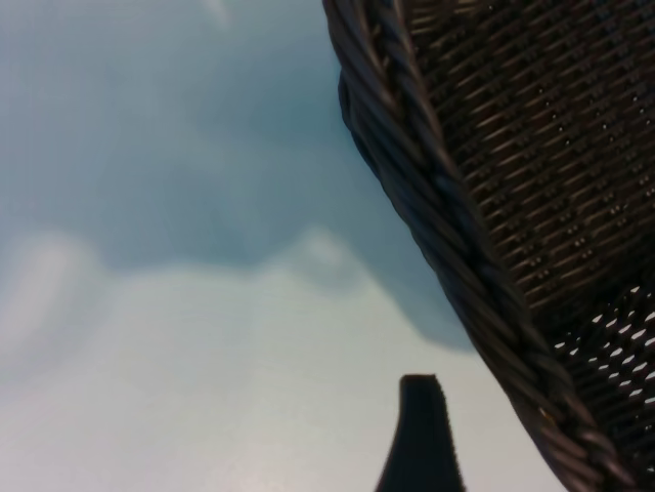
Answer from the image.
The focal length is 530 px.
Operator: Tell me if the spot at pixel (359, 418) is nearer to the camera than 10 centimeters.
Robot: no
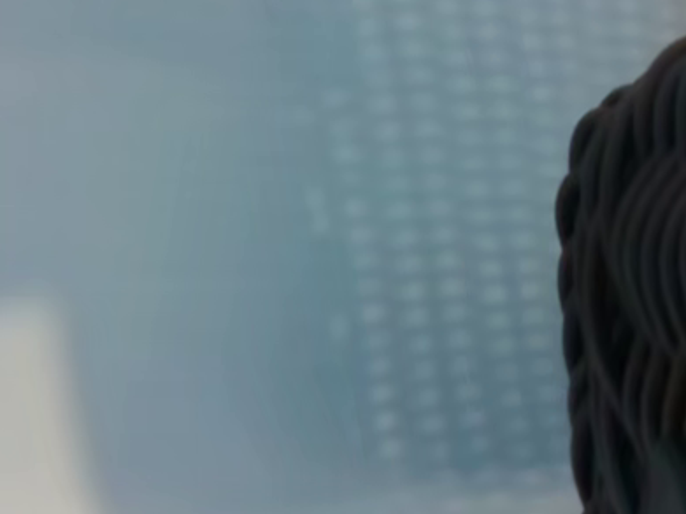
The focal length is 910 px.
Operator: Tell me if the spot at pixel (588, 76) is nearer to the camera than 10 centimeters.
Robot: no
